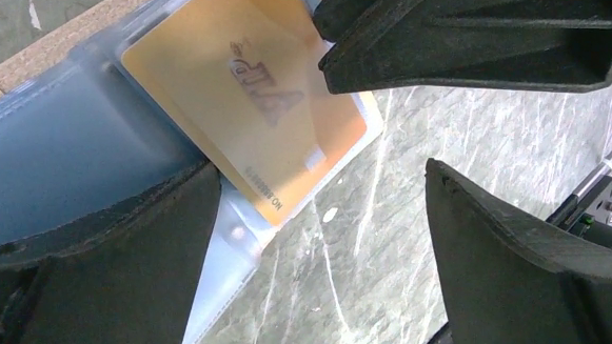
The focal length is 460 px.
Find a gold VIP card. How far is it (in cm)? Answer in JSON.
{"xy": [221, 63], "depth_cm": 13.7}
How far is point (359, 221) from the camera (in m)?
0.216
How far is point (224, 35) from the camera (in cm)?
13.6
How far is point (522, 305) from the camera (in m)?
0.071
